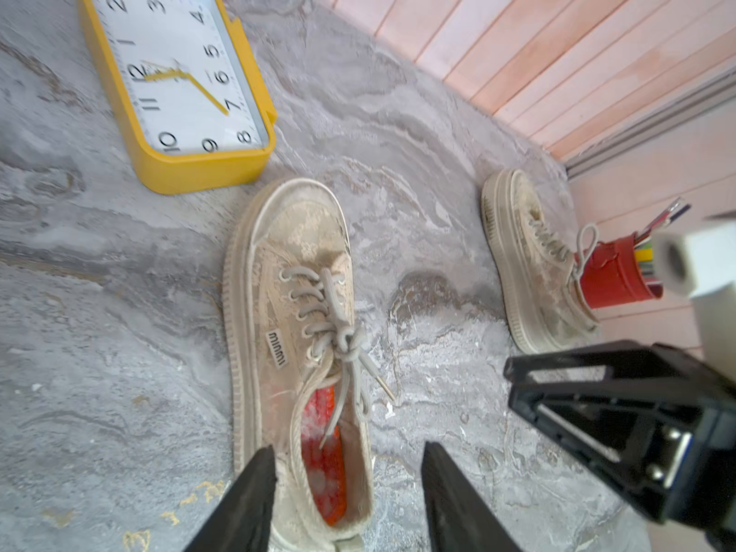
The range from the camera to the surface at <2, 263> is 16.5 cm.
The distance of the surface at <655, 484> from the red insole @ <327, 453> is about 17.1 cm.
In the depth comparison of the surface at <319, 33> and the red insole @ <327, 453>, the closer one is the red insole @ <327, 453>.
